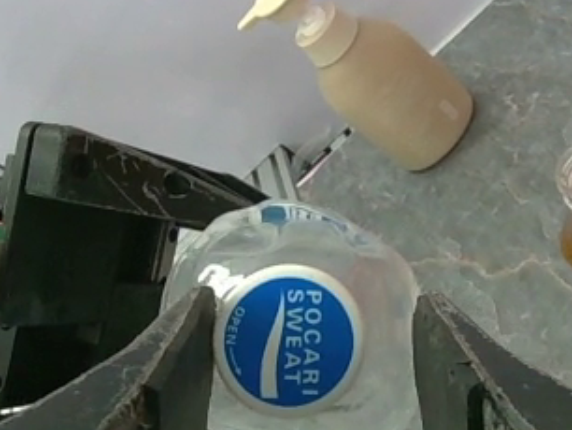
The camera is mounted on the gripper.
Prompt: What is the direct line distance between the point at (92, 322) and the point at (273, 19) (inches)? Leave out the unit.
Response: 13.5

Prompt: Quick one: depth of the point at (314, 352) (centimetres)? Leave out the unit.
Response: 14.2

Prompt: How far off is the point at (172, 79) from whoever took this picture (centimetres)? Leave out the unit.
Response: 76.7

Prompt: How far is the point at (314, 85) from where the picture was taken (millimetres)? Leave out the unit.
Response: 798

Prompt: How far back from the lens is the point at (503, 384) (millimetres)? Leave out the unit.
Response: 93

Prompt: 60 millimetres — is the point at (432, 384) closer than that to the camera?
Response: No.

